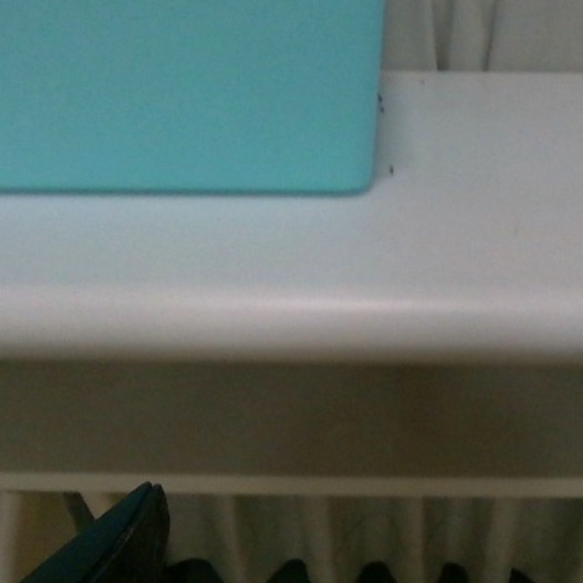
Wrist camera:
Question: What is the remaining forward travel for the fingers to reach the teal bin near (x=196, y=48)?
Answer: 22.9cm

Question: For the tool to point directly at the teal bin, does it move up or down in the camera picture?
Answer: Up

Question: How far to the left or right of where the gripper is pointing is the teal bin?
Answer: Left by 8.0cm

